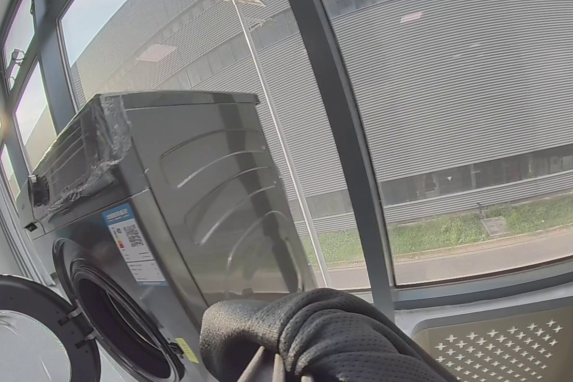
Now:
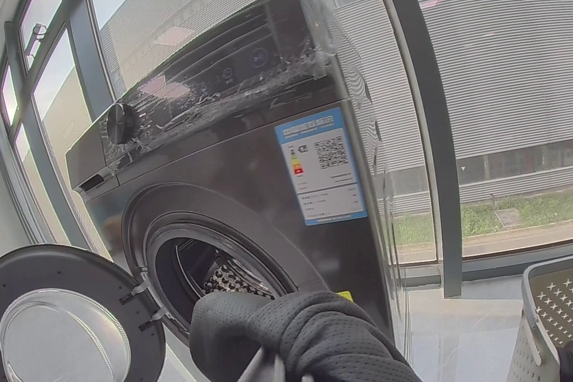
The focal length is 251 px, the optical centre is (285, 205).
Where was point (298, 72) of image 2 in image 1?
[96, 179]
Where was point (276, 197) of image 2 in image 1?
[118, 262]
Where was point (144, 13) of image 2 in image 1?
[104, 48]
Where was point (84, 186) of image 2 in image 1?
[27, 228]
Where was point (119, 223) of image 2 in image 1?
[51, 261]
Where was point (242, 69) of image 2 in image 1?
[77, 169]
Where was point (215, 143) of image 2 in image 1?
[83, 216]
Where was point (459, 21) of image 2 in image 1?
[385, 48]
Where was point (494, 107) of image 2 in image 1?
[425, 136]
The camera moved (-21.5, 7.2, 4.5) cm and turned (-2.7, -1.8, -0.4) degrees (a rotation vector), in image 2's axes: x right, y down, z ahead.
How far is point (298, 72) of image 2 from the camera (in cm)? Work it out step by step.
In image 1: (96, 179)
Lens distortion: too large to triangulate
Estimated depth ≈ 20.6 cm
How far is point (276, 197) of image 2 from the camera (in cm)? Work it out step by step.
In image 1: (118, 262)
Lens distortion: too large to triangulate
Estimated depth ≈ 27.5 cm
